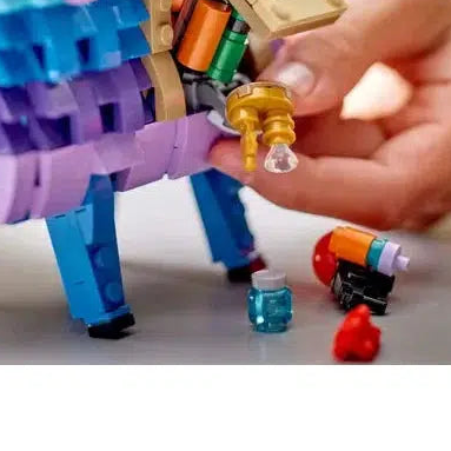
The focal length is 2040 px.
Operator: Distance of point 219,290 from the lens (inches)?
Robot: 18.8
Operator: Is the orange lego cylinder at 203,34 nearer than 33 inches to the camera or not? Yes or no?
Robot: yes
Operator: What is the distance between the camera and point 67,7 (inches)?
Robot: 17.1
Operator: 40 inches — is point 34,194 closer than that to the camera? Yes or no?
Robot: yes
Operator: Find the distance between the orange lego cylinder at 203,34 and point 350,290. Give it in inches.
Robot: 2.6
